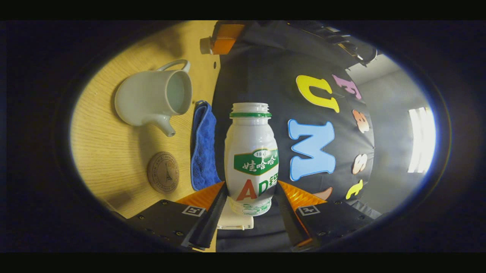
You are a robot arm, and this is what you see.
The bottle has a width of 5.5 cm.
